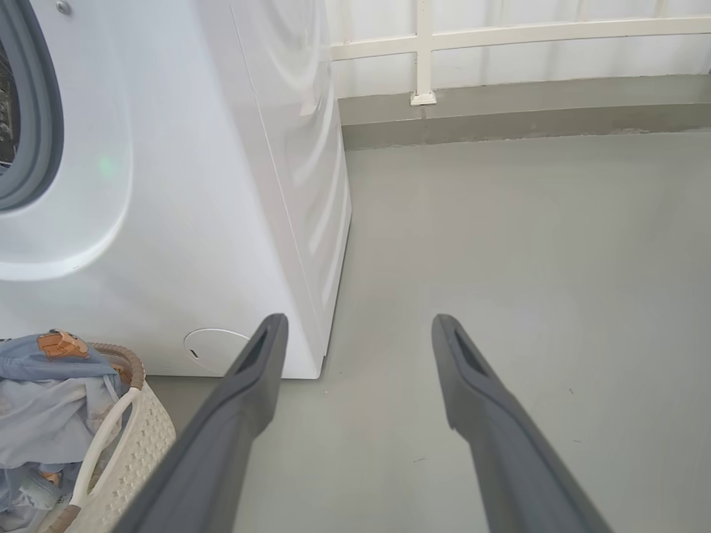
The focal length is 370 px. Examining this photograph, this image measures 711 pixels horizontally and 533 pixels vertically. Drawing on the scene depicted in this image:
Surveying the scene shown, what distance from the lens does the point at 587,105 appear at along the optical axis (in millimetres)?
886

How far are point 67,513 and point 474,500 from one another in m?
0.352

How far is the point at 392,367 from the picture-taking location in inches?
19.01

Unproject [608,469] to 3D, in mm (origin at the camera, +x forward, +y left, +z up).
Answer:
(364, -253, -204)

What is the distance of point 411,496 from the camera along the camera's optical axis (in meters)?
0.369

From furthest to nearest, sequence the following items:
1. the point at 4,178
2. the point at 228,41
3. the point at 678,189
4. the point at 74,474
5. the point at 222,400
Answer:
the point at 678,189 → the point at 74,474 → the point at 4,178 → the point at 228,41 → the point at 222,400

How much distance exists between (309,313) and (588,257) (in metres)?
0.459

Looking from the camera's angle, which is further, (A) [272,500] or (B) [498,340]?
(B) [498,340]

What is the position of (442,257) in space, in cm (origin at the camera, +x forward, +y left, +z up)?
(63.2, -14.7, 1.4)

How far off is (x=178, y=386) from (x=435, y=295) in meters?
0.388

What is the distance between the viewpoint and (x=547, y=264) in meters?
0.588

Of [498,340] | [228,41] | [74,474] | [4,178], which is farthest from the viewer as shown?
[498,340]

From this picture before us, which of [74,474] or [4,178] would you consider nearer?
[4,178]

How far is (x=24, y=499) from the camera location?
35.5 cm

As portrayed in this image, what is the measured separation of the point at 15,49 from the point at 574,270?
2.235 ft

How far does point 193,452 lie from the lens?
62 mm

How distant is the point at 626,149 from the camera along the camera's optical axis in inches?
32.83

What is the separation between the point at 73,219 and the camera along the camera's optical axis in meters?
0.339

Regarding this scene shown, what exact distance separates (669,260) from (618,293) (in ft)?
0.402

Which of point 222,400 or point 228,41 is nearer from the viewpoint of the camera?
point 222,400

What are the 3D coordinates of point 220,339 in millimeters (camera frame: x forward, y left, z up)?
(416, 155, -84)

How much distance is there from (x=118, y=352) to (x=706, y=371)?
669 millimetres

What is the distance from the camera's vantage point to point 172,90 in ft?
0.752
